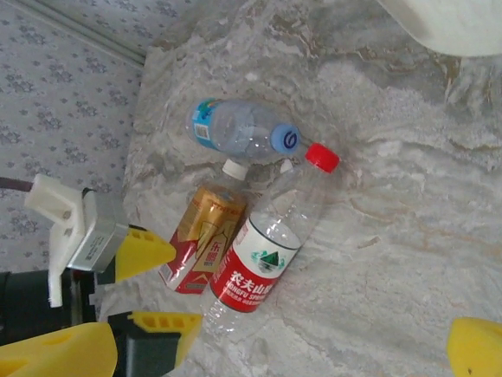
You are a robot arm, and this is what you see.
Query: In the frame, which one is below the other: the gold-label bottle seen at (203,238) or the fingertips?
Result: The fingertips.
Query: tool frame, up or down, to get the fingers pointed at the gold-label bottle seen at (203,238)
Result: Down.
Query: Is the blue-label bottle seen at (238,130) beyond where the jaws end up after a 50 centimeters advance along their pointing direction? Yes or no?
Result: No.
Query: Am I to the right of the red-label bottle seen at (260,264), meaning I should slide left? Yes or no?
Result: Yes.
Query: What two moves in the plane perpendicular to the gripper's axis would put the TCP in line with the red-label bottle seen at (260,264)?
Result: Left 1.7 centimeters and down 12.4 centimeters.
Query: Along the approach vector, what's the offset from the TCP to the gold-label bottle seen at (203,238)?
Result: 29.2 centimeters.
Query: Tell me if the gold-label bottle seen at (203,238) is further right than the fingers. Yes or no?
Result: No.
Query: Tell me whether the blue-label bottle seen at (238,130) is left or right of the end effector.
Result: Left.
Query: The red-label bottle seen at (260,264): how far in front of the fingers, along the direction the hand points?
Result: 21.4 centimeters.
